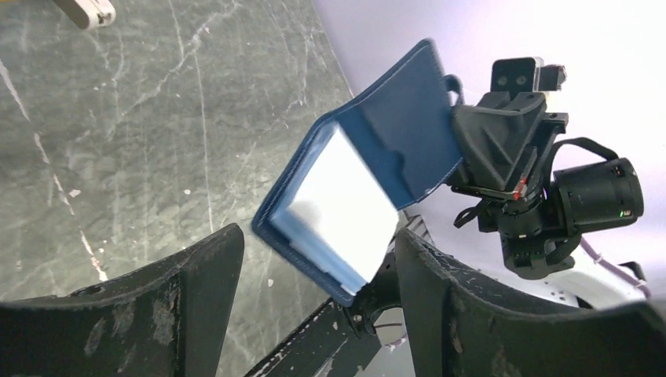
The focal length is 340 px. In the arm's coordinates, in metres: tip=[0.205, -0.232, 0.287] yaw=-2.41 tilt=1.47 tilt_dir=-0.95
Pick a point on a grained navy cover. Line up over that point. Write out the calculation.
Grained navy cover: at (394, 121)
Where the gripper would land: (294, 239)
Gap right in the picture ≈ 0.044 m
Gap up in the picture ≈ 0.082 m
Picture right, in the arm's axes = (cos(yaw), sin(yaw)) = (cos(-2.41), sin(-2.41)) = (-0.744, -0.668)
Picture up, in the arm's axes = (-sin(yaw), cos(yaw)) = (0.668, -0.744)
Move = gap right * picture right + gap up * picture up = 0.044 * (-0.744, -0.668) + 0.082 * (0.668, -0.744) = (0.022, -0.090) m
Target = tip + move = (0.205, -0.232) + (0.022, -0.090) = (0.227, -0.322) m
Length of the move = sqrt(0.022^2 + (-0.090)^2) = 0.093 m
Lined up before the move (within 0.02 m)? 0.093 >= 0.02, so no
